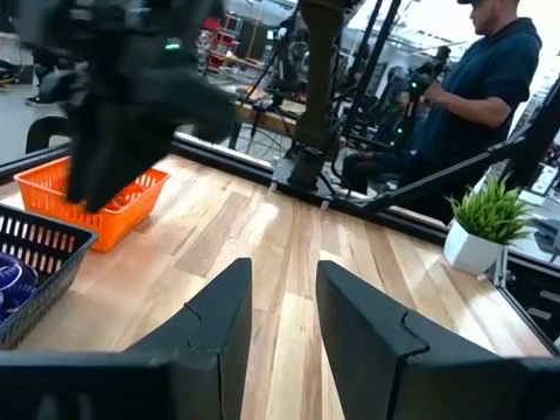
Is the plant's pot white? Yes, it's white.
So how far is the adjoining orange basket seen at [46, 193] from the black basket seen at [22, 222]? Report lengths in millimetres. approximately 51 mm
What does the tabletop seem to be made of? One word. Wood
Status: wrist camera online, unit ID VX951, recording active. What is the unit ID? It's VX951.
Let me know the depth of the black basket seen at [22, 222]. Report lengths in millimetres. approximately 313 mm
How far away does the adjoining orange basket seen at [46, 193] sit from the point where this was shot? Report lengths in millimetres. approximately 355 mm
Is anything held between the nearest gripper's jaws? No, they're empty.
